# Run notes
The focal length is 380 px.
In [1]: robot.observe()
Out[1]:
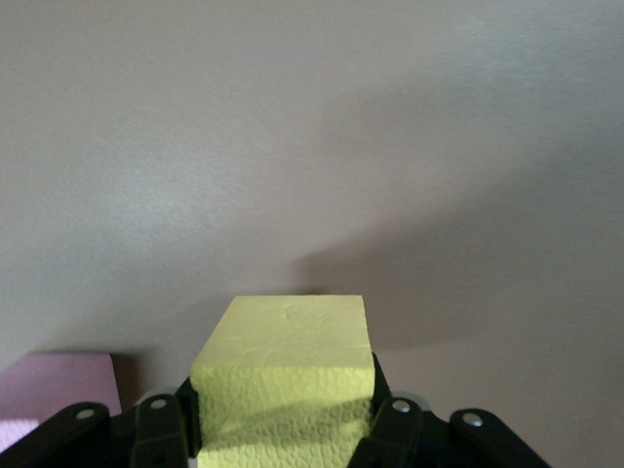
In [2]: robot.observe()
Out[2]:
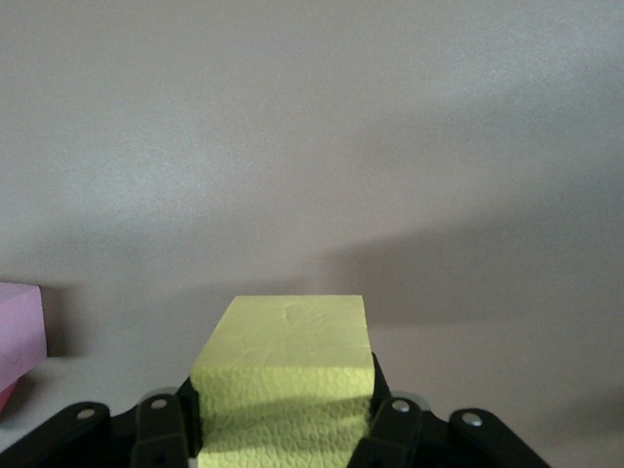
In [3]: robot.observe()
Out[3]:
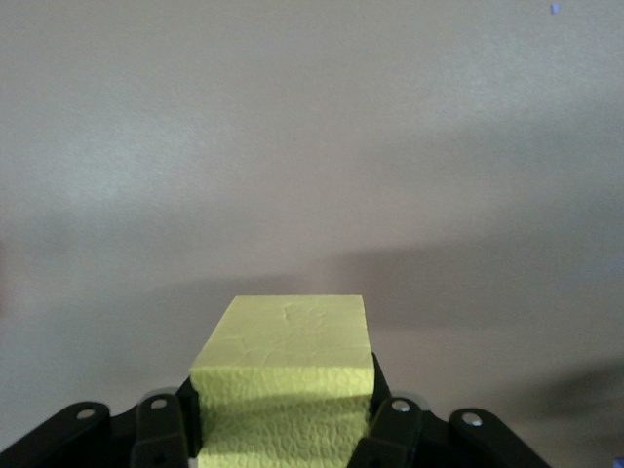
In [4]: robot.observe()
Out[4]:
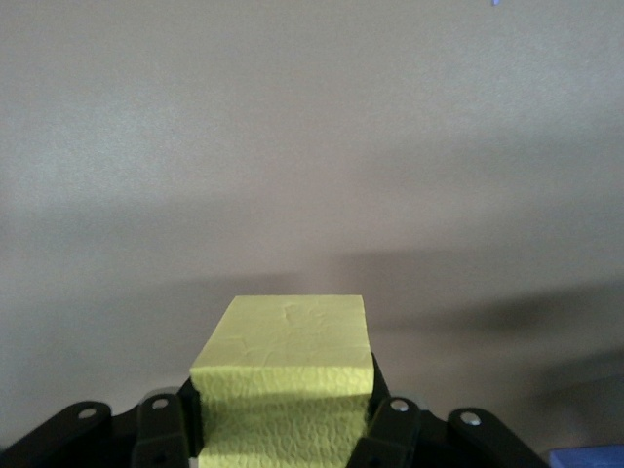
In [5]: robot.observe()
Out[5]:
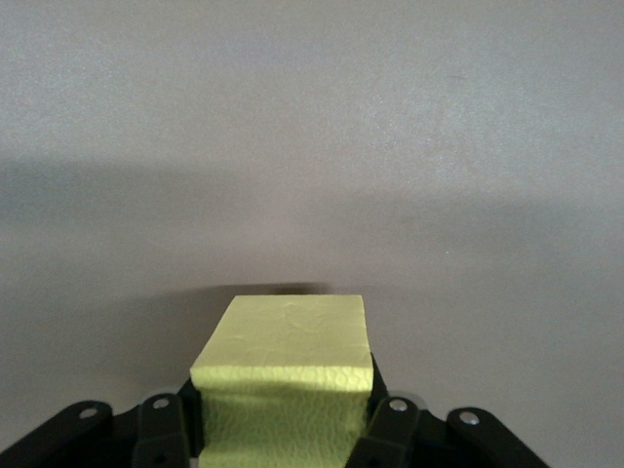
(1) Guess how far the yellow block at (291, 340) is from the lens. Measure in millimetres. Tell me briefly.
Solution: It's roughly 140 millimeters from the lens.
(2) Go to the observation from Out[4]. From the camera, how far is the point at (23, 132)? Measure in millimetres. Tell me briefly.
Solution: Depth: 253 millimeters.
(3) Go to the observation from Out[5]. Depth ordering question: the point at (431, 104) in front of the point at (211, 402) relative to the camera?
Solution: no
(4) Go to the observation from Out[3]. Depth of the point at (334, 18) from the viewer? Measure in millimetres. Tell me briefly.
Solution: About 233 millimeters from the camera.
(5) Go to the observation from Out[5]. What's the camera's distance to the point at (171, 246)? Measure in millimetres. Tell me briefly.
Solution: That's 192 millimeters.
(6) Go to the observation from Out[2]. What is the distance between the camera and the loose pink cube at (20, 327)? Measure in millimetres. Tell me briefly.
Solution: 266 millimeters or so.
